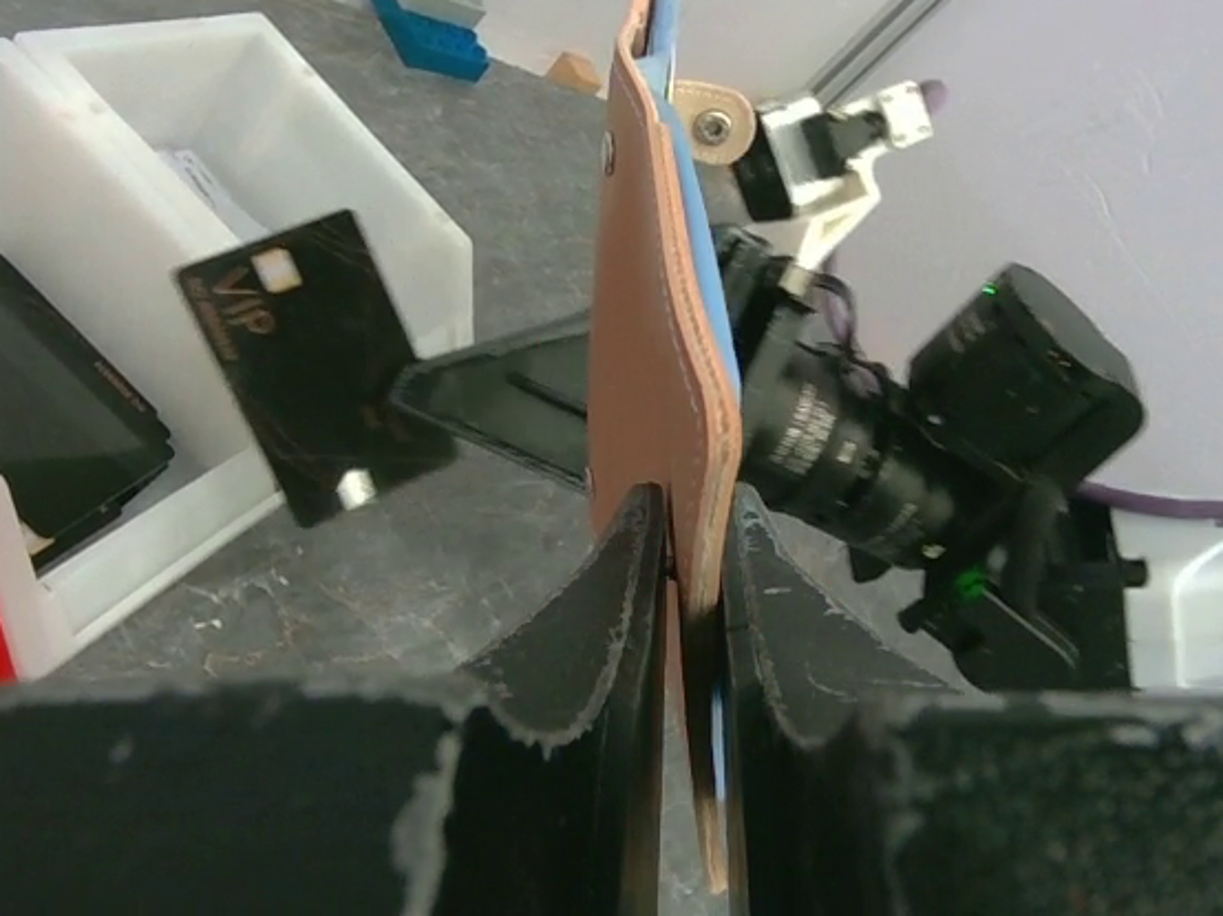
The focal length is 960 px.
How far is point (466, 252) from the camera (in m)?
0.44
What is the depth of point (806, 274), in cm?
30.1
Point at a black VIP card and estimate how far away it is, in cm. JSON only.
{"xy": [290, 303], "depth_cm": 28.1}
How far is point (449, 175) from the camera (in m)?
0.60
